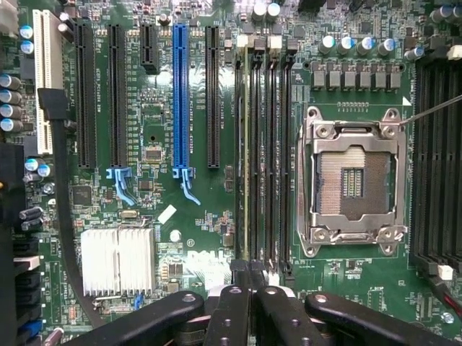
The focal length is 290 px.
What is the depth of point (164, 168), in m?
0.19
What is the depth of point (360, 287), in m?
0.20
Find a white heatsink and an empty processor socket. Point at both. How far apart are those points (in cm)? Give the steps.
White heatsink: pixel (116, 261), depth ≈ 18.2 cm
Empty processor socket: pixel (351, 183), depth ≈ 19.4 cm
Offset across the image ≈ 16.4 cm
Depth offset = 19.4 - 18.2 = 1.2 cm
Straight-line distance = √(offset across the image² + depth offset²) = √(16.4² + 1.2²) = 16.4 cm
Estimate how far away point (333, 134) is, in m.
0.19
